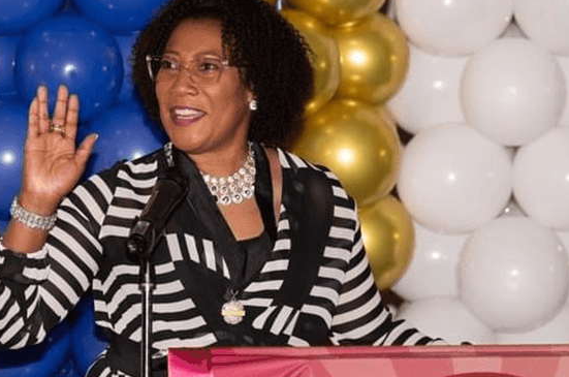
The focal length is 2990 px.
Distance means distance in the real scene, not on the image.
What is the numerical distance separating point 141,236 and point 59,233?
3.55ft

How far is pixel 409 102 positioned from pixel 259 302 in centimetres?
267

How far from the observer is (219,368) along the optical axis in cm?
439

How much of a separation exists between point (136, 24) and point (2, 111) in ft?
1.33

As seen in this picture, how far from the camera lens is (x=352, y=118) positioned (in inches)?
312

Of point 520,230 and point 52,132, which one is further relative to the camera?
point 520,230

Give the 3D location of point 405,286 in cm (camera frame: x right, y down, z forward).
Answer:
(34, 28, 840)

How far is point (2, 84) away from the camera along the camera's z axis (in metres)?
7.71

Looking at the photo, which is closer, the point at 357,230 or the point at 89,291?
the point at 357,230

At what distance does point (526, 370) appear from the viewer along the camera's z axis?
15.1 feet

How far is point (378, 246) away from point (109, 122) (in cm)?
85

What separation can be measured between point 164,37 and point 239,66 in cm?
25

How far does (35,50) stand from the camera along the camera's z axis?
24.5ft

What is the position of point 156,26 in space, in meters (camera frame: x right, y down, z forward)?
(-0.27, -0.35, 6.41)

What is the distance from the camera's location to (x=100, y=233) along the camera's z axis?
5789 millimetres

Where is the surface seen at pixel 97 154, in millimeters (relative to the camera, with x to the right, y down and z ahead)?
(-469, -86, 7497)

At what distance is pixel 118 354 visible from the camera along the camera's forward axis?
18.9 feet

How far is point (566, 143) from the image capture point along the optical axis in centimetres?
817

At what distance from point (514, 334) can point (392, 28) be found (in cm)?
90

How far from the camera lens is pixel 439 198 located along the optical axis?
8.13 meters

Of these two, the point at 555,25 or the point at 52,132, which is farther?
the point at 555,25
